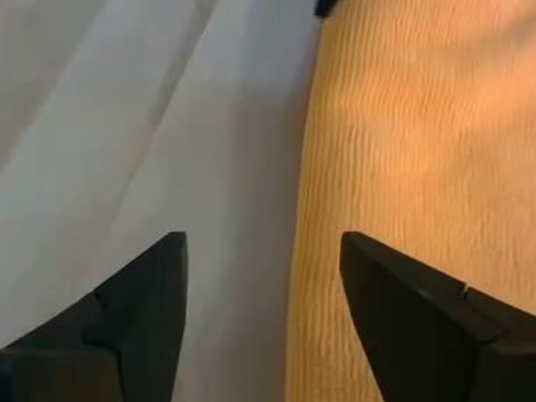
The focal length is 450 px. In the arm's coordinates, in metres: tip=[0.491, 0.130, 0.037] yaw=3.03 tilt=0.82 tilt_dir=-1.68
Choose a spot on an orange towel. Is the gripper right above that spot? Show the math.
Orange towel: at (492, 142)
Spot straight below the gripper: (264, 288)
Gap right in the picture ≈ 0.082 m
Gap up in the picture ≈ 0.049 m
Picture right, in the arm's axes = (cos(yaw), sin(yaw)) = (cos(3.03), sin(3.03)) = (-0.994, 0.111)
Picture up, in the arm's axes = (-sin(yaw), cos(yaw)) = (-0.111, -0.994)
Move = gap right * picture right + gap up * picture up = 0.082 * (-0.994, 0.111) + 0.049 * (-0.111, -0.994) = (-0.087, -0.040) m
New position = tip + move = (0.491, 0.130) + (-0.087, -0.040) = (0.404, 0.090) m
Distance to move = sqrt((-0.087)^2 + (-0.040)^2) = 0.096 m
Lined up (within 0.02 m)? 0.096 >= 0.02, so no
